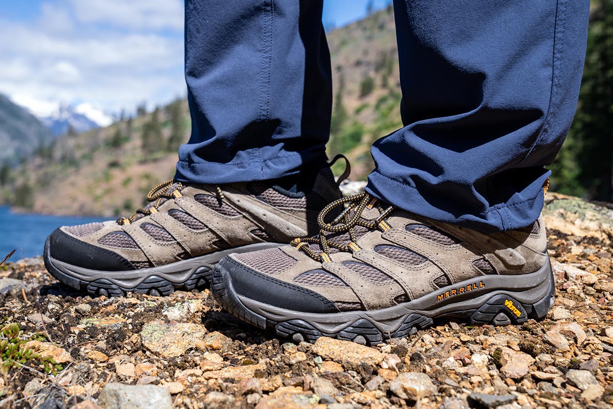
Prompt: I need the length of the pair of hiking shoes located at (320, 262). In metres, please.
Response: 0.437 metres

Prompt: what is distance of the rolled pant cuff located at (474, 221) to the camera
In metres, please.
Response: 0.447 metres

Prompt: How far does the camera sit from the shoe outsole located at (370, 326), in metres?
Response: 0.459 metres

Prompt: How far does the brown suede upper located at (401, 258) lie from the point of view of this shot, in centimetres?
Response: 47.4 centimetres

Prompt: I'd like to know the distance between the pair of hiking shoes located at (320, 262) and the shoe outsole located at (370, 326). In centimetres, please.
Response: 6.8 centimetres

